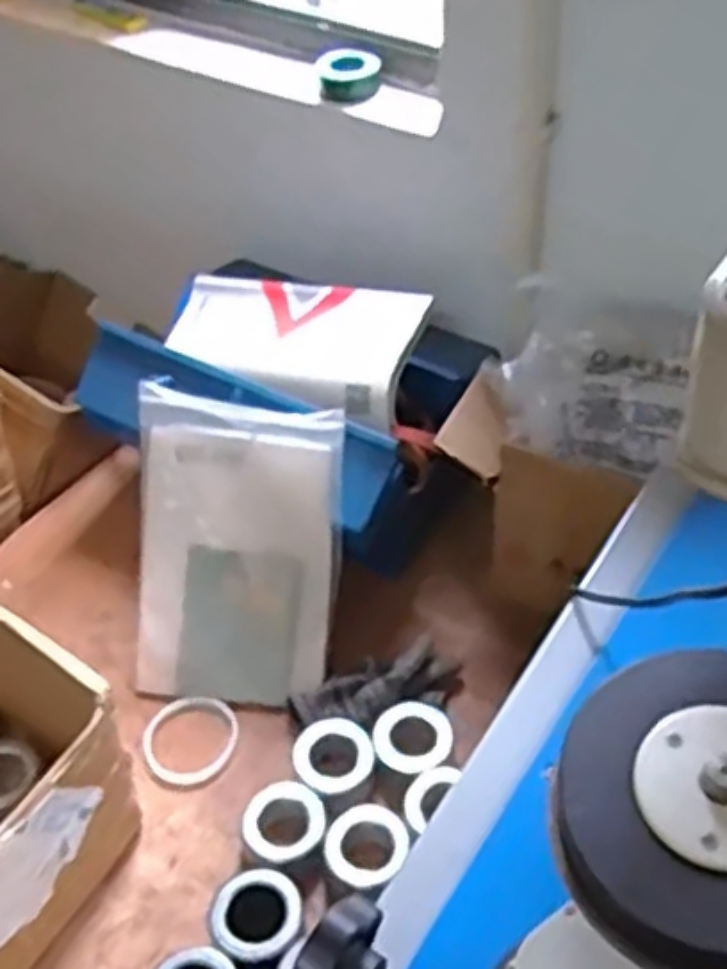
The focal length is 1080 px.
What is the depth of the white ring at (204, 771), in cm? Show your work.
Opposite edges: (140, 742), (238, 742)
Real size ≈ 8.8 cm
Apparent size = 238 - 140 = 98 px
Distance = focal length × real size / apparent size = 1080 × 8.8 / 98 = 97.0 cm
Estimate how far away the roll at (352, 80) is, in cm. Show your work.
Opposite edges: (315, 66), (382, 66)
Real size ≈ 6.6 cm
Apparent size = 382 - 315 = 67 px
Distance = focal length × real size / apparent size = 1080 × 6.6 / 67 = 106.4 cm
